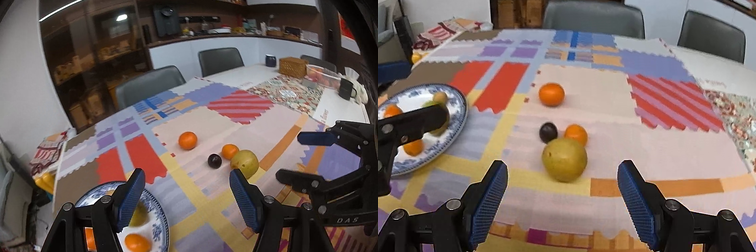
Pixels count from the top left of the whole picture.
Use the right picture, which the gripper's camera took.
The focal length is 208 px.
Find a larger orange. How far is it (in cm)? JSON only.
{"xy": [552, 94], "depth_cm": 31.5}
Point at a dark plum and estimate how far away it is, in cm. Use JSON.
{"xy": [549, 132], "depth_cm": 26.2}
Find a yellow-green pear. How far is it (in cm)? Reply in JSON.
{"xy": [565, 160], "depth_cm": 20.3}
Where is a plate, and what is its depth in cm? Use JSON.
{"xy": [459, 111], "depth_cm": 29.5}
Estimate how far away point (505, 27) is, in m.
1.33
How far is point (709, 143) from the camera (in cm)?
27.7
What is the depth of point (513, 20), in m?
1.30
